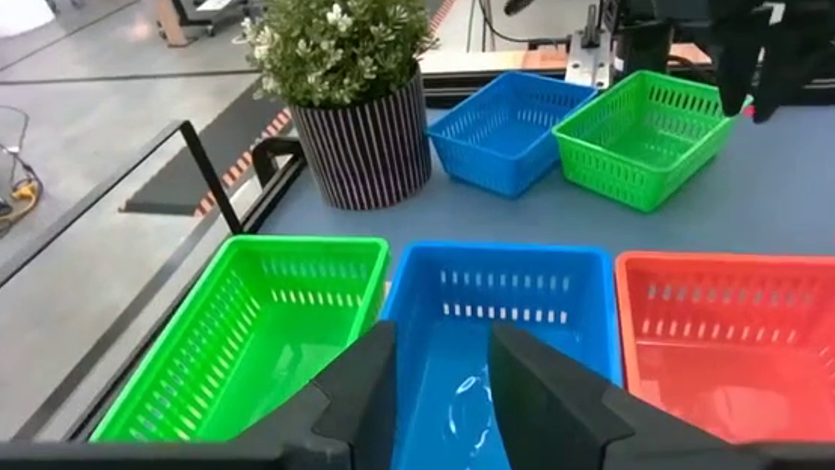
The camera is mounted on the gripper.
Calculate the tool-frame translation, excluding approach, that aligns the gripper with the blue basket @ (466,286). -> The sideways and vertical offset from the gripper's axis to the blue basket @ (466,286) is 3 cm to the right and 6 cm down.
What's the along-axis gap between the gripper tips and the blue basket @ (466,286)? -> 18 cm ahead.
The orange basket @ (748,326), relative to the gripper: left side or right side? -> That's right.
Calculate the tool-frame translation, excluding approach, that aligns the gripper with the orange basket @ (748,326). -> Go 18 cm to the right and 7 cm down.
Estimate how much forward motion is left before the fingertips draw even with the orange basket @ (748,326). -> 14 cm ahead.
